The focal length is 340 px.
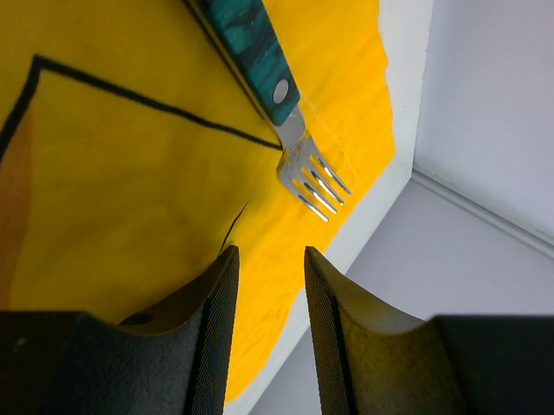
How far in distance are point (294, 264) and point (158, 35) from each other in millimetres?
198

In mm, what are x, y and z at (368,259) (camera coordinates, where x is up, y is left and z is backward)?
(-108, -194, -729)

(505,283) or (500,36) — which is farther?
(505,283)

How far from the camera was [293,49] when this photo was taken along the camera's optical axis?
0.097m

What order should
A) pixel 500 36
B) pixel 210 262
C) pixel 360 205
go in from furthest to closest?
pixel 360 205
pixel 500 36
pixel 210 262

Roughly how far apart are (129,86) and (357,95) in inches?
4.81

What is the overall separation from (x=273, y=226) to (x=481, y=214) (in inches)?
24.51

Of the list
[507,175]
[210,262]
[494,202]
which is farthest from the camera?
[494,202]

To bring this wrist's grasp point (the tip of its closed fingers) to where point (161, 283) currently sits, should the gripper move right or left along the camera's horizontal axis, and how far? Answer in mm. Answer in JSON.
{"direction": "left", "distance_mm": 33}

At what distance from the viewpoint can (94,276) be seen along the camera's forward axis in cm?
8.0

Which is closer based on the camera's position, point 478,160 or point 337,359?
point 337,359

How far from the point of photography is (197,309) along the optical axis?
7.7 cm

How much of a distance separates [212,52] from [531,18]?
226 mm

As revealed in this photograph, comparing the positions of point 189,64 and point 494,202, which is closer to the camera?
point 189,64

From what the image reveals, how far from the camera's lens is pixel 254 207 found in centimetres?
13.5

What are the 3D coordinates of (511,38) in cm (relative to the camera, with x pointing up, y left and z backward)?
(11.4, -15.6, -22.5)

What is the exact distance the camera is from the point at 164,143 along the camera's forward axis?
76 millimetres

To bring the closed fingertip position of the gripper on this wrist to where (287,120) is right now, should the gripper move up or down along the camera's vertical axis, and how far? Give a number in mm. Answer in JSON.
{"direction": "up", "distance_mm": 48}

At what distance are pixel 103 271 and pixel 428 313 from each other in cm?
71.7

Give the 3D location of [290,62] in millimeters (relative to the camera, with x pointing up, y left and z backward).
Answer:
(43, -4, -99)

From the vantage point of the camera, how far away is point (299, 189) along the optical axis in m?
0.164

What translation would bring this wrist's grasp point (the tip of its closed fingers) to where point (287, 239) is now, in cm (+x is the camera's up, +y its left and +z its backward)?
(0.1, -0.9, -4.6)

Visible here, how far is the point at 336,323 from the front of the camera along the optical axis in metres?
0.073

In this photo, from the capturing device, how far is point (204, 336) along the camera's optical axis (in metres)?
0.074

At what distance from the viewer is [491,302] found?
0.643 metres

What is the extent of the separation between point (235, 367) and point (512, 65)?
0.303 meters

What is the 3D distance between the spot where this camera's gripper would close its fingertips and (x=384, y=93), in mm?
113
